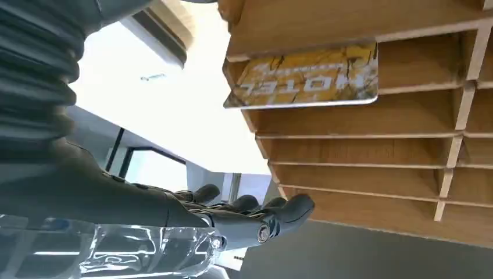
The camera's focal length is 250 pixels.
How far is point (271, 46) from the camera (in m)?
0.12
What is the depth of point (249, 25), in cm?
12.8
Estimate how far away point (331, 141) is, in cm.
16.2
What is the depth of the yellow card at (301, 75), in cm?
9.8
